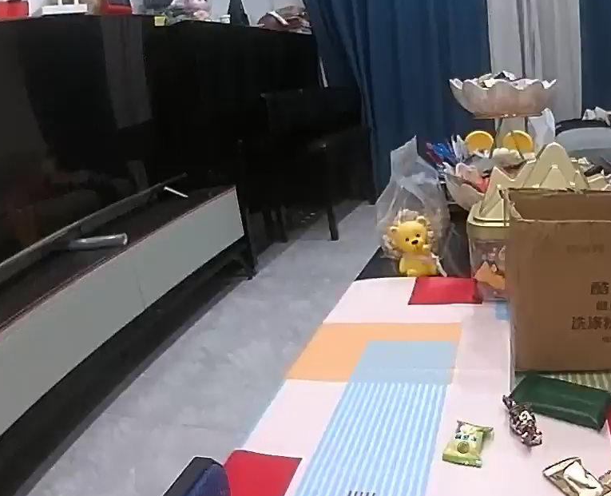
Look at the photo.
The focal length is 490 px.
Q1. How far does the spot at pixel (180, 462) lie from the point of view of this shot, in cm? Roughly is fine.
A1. The camera is 103 cm from the spot at pixel (180, 462).

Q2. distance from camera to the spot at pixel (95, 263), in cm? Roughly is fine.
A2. Somewhere near 129 cm.

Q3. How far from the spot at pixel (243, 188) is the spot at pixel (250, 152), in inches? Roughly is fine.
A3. Around 6 in.

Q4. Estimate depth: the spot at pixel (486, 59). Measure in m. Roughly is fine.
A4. Close to 2.56 m.

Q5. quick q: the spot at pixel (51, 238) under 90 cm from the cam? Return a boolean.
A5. False

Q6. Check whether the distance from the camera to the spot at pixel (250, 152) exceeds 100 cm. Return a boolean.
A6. True

